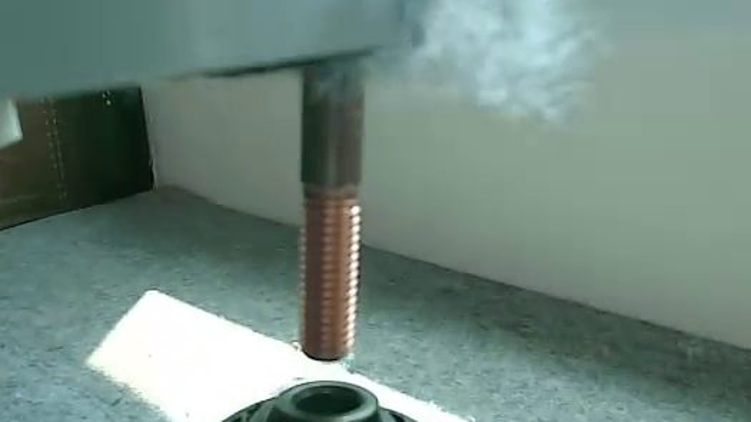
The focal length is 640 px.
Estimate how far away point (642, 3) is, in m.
0.400
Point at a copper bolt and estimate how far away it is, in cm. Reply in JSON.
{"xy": [332, 103], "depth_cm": 9.4}
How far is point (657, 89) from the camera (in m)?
0.413
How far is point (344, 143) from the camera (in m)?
0.099
